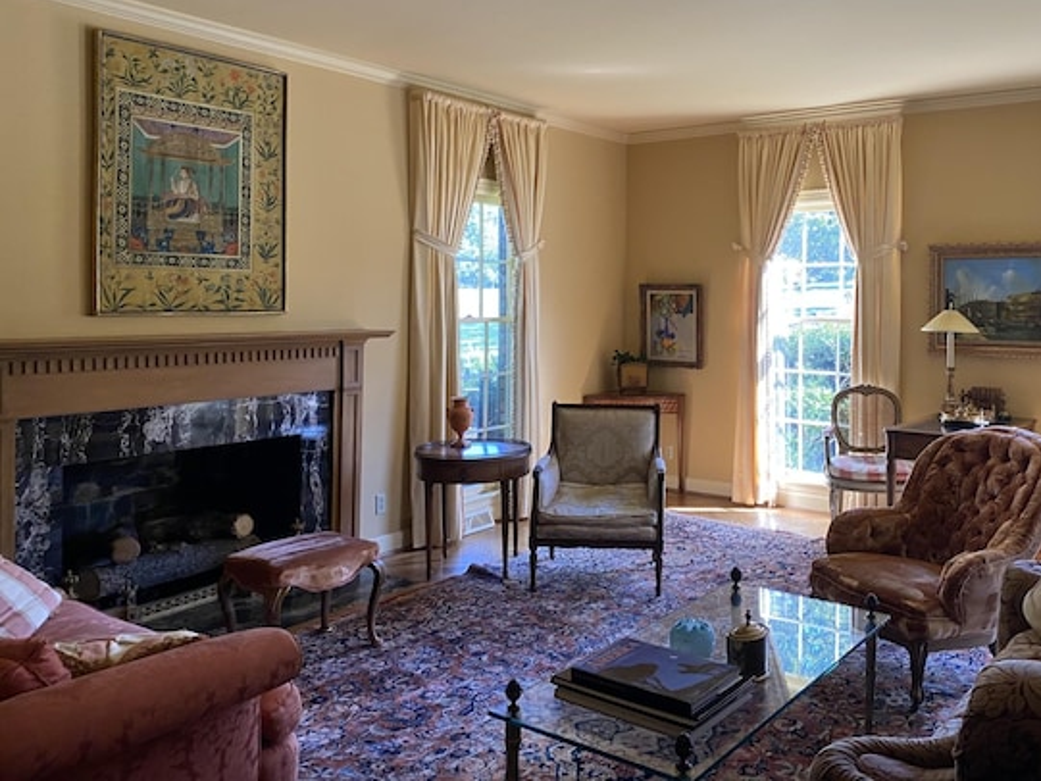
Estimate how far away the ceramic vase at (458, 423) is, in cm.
490.6
